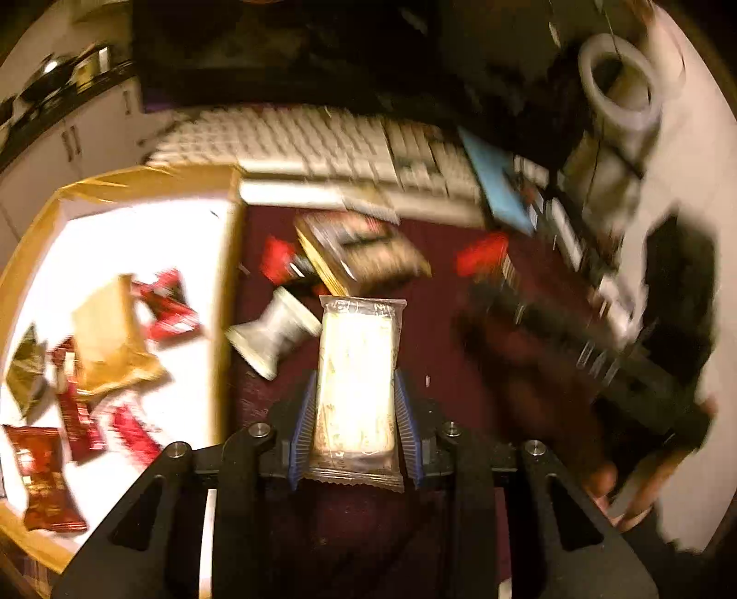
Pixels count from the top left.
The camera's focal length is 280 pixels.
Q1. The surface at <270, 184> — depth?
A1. I'd say 25.9 cm.

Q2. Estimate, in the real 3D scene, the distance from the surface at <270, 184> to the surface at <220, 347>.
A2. Somewhere around 18.6 cm.

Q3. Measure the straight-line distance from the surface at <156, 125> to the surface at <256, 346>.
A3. It's about 34.6 cm.

